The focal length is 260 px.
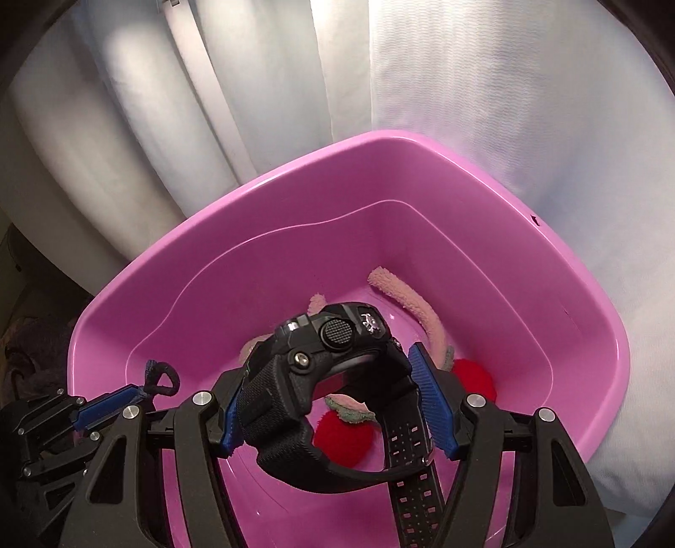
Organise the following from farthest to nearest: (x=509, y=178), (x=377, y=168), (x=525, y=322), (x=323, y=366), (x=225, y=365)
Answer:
(x=225, y=365) > (x=377, y=168) > (x=525, y=322) > (x=509, y=178) > (x=323, y=366)

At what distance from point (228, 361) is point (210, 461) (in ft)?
0.876

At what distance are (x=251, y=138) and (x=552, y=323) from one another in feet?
1.297

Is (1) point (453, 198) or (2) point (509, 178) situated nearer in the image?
(2) point (509, 178)

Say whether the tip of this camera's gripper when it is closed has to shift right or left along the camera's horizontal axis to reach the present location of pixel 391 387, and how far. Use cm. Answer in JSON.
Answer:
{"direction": "right", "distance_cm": 1.9}

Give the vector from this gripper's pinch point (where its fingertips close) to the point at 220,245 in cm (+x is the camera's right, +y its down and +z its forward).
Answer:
(-9.2, -6.8, 5.4)

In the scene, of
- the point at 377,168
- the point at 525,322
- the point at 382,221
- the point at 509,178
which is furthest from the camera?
the point at 382,221

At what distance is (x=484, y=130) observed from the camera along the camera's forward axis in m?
0.117

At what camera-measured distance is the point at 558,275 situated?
4.46 inches

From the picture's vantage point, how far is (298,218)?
20.5cm

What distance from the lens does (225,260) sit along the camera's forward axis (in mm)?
195

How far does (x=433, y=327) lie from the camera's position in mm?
257

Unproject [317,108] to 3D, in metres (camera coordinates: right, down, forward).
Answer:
(-0.032, -0.258, 0.310)

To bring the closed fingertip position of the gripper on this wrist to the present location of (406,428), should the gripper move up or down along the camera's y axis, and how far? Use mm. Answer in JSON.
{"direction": "down", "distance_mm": 21}

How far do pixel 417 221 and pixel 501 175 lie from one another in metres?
0.097

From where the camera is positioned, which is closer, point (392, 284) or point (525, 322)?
point (525, 322)

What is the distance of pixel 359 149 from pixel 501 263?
0.134 metres

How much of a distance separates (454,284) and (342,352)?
17.7cm

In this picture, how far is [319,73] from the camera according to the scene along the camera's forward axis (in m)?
0.264

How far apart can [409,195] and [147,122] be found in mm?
310

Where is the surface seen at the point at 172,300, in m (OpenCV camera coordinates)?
(-0.143, 0.012, 0.190)

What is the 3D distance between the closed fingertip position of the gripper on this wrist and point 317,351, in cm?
6.3

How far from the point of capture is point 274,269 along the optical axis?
231 millimetres

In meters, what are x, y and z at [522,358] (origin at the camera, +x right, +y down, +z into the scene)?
(0.146, 0.057, 0.164)

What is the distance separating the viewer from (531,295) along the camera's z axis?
13.9 centimetres

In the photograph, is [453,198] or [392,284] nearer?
[453,198]

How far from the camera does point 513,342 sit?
0.170 meters
